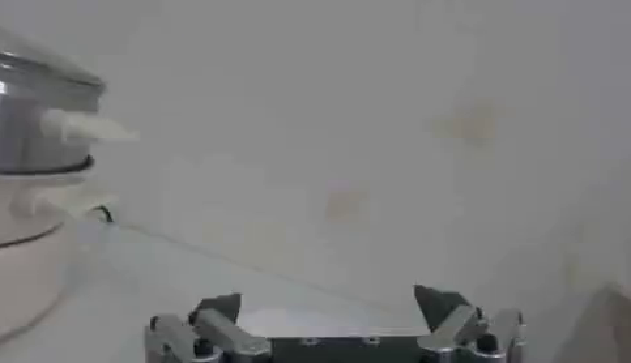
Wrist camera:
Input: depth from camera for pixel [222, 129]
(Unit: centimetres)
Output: About 64.8 cm from the camera.
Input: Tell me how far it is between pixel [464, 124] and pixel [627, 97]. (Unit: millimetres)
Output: roughly 220 mm
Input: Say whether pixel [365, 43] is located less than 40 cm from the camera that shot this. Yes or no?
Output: No.
